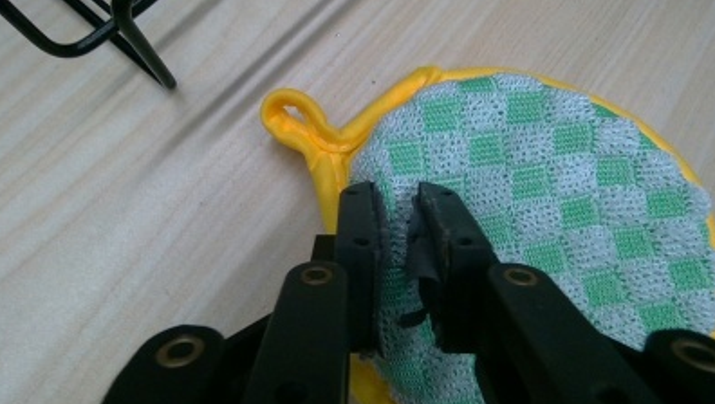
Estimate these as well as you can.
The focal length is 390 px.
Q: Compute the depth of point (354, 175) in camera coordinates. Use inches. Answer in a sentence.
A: The camera is separated from point (354, 175) by 4.1 inches.
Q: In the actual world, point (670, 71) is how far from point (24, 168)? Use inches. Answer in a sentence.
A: Going straight from point (670, 71) to point (24, 168) covers 9.4 inches.
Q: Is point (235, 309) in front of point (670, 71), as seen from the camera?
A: Yes.
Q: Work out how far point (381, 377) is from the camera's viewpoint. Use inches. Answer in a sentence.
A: From where the picture was taken, point (381, 377) is about 3.6 inches away.
